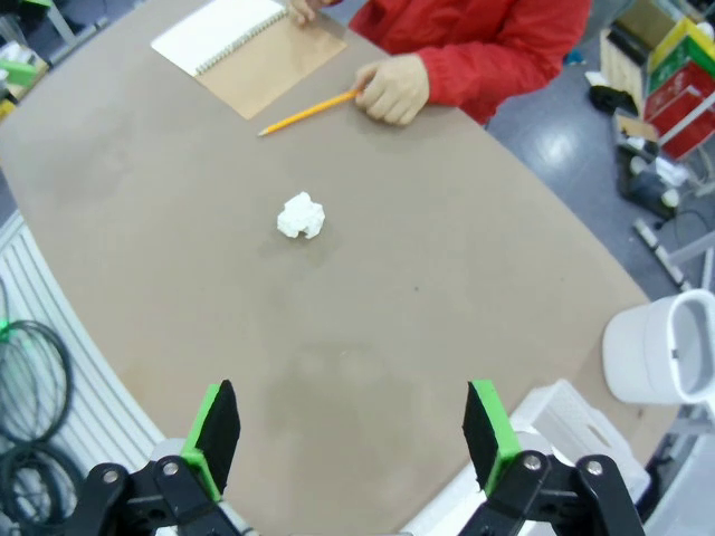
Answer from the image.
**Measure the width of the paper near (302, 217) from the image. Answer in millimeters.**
52 mm.

